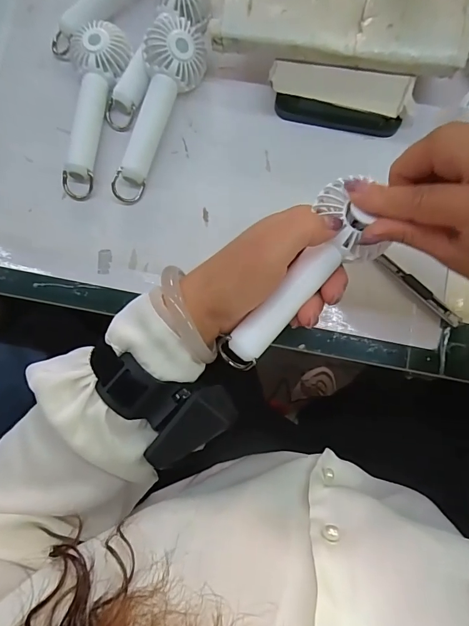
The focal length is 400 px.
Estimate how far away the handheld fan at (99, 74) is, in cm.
37.0
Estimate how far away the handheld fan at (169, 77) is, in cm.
36.2
